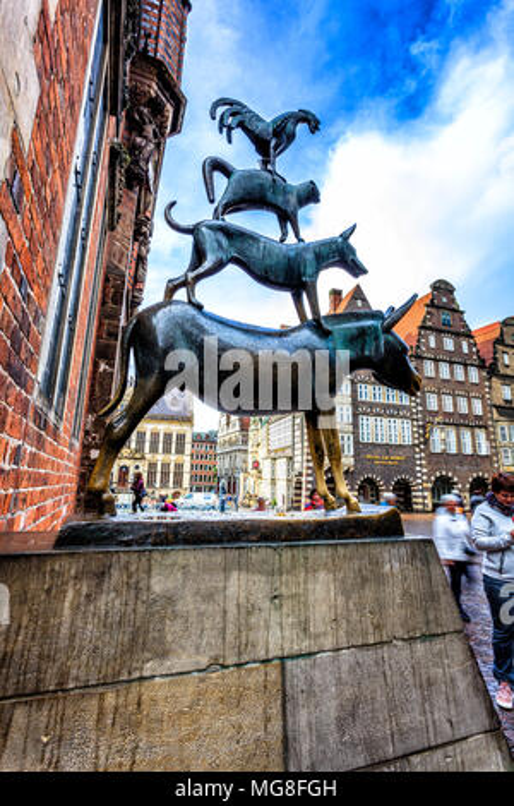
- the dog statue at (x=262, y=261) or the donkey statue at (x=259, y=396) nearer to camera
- The donkey statue
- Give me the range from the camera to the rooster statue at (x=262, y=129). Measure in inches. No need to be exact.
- Approx. 100 in
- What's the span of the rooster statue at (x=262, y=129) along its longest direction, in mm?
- Approx. 588 mm
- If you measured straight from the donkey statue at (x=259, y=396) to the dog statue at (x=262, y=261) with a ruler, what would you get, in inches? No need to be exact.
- Approx. 30 in
